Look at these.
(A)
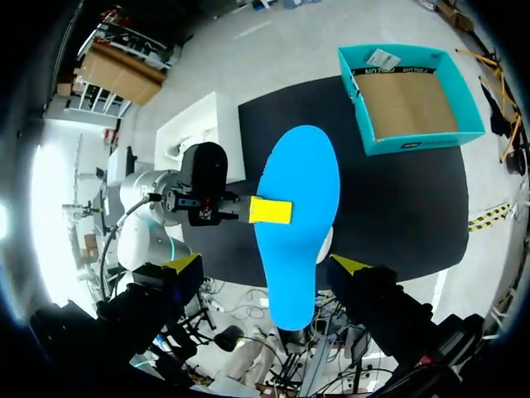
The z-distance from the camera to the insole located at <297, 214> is 7 in.
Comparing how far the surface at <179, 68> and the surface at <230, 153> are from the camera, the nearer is the surface at <230, 153>.
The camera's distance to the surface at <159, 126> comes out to 86 in.
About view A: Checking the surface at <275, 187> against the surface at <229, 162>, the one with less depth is the surface at <275, 187>.
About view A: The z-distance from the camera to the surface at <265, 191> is 8 in.
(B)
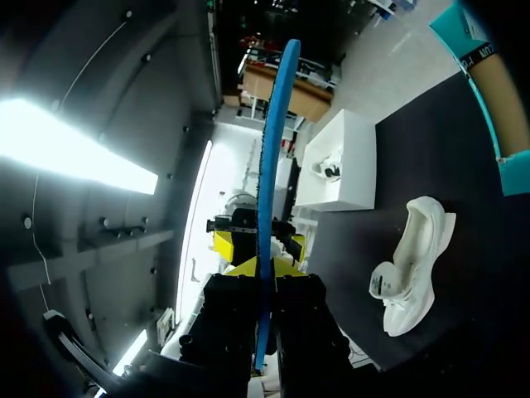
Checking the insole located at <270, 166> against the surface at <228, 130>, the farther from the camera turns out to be the surface at <228, 130>.
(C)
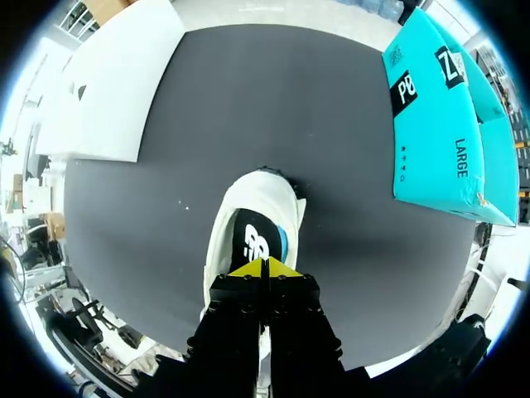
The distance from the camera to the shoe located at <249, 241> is 6 in.
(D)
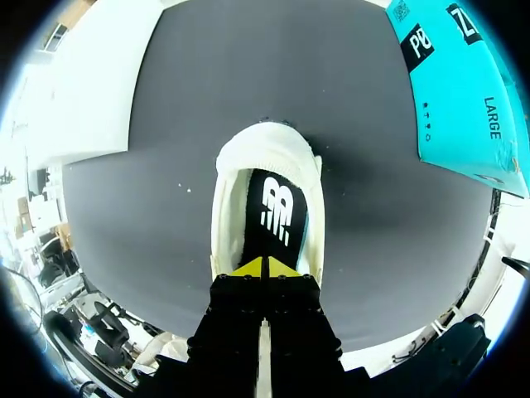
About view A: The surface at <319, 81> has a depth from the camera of 19 in.
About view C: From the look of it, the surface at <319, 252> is 9 in from the camera.
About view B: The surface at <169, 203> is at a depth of 174 in.
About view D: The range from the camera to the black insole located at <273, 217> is 6 in.
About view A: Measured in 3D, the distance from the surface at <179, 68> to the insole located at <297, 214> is 125 in.
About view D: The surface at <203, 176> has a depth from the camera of 8 in.
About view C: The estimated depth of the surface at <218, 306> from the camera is 3 in.
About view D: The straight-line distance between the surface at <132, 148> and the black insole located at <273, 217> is 9 in.
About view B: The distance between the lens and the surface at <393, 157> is 16 in.
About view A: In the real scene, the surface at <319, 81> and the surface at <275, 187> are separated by 21 in, point to point.
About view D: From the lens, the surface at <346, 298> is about 8 in away.
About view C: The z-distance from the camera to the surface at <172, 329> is 9 in.
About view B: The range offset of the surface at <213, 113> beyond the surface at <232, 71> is 36 in.
